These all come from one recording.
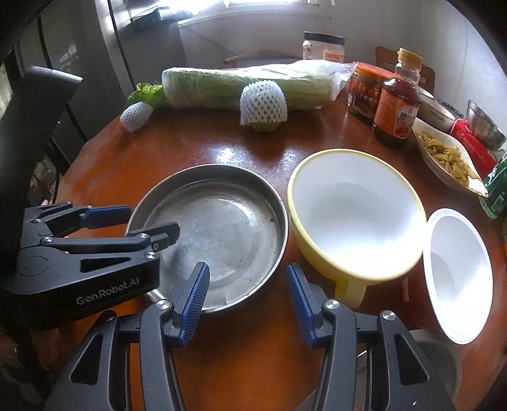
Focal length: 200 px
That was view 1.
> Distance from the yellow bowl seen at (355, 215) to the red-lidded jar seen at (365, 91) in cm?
22.5
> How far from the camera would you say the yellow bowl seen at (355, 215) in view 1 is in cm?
15.9
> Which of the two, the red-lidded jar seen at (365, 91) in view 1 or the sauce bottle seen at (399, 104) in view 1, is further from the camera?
red-lidded jar
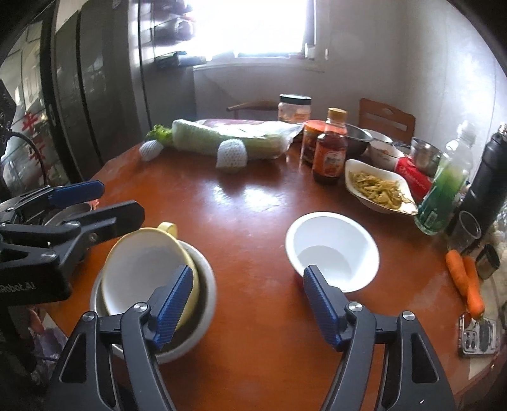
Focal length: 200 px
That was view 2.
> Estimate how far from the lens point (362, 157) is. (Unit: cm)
48.6
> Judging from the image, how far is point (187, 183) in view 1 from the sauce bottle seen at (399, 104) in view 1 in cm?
28.0
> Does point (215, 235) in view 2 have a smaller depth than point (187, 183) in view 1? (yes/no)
No.
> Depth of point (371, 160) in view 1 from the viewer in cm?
14.2
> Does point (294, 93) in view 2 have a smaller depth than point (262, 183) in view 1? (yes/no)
No.
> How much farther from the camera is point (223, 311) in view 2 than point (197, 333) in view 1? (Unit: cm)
7.4
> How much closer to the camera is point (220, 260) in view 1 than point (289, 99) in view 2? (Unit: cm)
31.7
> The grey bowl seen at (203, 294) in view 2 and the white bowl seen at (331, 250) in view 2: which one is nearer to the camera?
grey bowl
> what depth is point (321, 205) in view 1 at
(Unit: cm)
16.1
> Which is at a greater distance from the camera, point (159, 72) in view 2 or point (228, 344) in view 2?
point (159, 72) in view 2
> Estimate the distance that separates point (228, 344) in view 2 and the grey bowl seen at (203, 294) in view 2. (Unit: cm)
6.2
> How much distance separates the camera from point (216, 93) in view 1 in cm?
25.4
